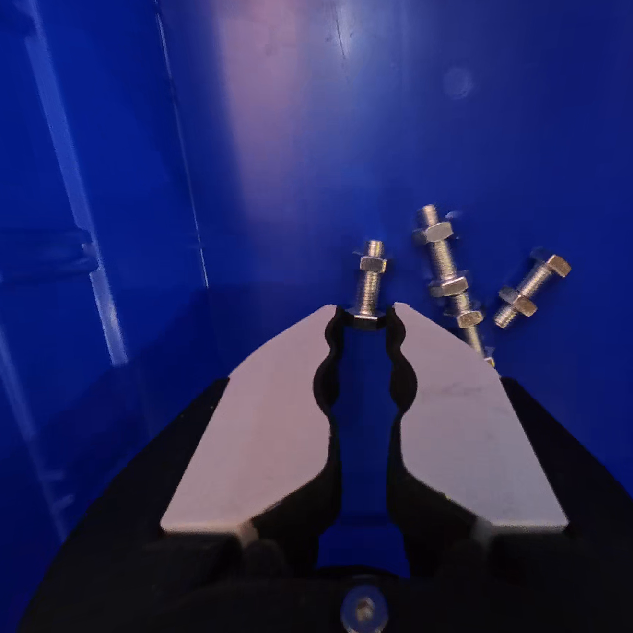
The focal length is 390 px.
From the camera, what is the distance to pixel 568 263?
0.432ft

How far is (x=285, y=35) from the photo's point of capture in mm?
129

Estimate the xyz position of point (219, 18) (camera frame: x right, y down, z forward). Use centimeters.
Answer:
(-2.8, -9.1, 13.1)

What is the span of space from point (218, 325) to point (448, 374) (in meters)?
0.094

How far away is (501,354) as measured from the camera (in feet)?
0.469

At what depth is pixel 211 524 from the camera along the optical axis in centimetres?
6.3

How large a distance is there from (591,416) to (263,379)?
0.138 metres

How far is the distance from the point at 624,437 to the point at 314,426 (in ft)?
0.484

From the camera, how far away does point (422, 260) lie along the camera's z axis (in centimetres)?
13.9

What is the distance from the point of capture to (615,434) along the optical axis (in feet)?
0.473

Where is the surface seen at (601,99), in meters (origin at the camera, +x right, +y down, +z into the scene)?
(0.093, -0.070, 0.119)

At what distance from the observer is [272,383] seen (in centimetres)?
9.3

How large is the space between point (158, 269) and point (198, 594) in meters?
0.094

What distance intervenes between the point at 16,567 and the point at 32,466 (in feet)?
0.060

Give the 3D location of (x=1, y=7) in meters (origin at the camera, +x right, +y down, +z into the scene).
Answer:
(-0.057, -0.057, 0.085)

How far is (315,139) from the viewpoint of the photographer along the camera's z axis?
5.30 inches

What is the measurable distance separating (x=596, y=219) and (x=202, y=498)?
148 millimetres

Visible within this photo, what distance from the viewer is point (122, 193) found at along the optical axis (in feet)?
0.365
